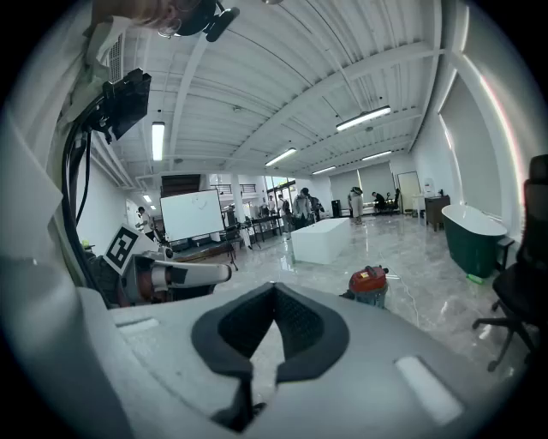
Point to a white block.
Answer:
[321,240]

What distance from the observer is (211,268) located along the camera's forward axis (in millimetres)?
161

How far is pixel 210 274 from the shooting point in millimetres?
157

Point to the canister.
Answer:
[371, 283]
